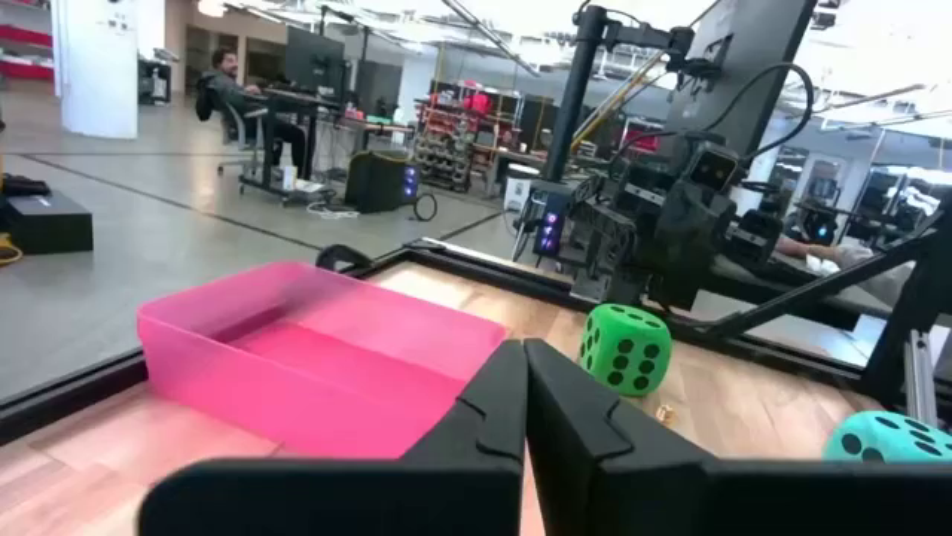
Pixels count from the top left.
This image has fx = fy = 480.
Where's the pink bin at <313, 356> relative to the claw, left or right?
left
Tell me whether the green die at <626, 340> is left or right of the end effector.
right
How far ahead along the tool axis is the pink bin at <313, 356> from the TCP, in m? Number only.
0.312
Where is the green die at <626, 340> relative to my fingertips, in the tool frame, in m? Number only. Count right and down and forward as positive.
(0.140, 0.180, 0.349)
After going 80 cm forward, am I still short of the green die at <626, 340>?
nope
